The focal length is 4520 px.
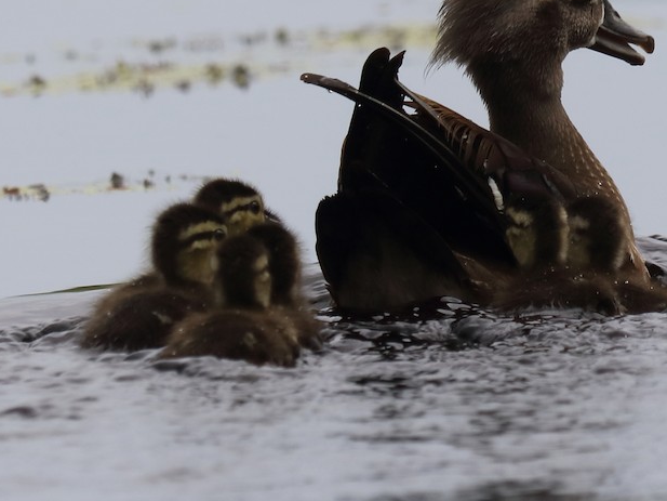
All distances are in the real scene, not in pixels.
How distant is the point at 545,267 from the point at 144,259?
174 centimetres

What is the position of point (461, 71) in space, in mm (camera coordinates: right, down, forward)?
(767, -1072, 27182)

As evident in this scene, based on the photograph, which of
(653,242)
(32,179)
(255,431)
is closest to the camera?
(255,431)

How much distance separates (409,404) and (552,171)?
11.6ft

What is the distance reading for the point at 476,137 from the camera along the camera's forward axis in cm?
1583

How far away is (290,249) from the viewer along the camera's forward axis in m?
15.3

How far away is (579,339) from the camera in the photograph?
14.6 m

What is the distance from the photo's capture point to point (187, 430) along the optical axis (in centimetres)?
1270

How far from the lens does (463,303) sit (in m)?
15.5

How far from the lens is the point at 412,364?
46.3 ft

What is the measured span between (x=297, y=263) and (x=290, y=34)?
12790 millimetres

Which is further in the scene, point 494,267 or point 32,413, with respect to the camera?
point 494,267

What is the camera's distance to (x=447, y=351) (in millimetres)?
14478

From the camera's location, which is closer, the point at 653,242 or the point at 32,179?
the point at 653,242

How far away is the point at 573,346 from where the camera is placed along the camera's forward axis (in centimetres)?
1442

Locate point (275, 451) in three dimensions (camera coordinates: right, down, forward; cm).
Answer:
(-16, 54, 1222)

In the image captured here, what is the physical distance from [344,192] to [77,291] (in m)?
2.74

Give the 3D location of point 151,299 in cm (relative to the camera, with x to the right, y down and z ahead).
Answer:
(-60, 16, 1507)

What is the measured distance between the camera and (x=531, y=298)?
1531cm

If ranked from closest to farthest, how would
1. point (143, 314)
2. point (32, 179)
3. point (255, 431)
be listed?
point (255, 431) < point (143, 314) < point (32, 179)

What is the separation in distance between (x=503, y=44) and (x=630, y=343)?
2659mm

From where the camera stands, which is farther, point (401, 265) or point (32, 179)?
point (32, 179)

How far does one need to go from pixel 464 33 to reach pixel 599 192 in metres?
0.78
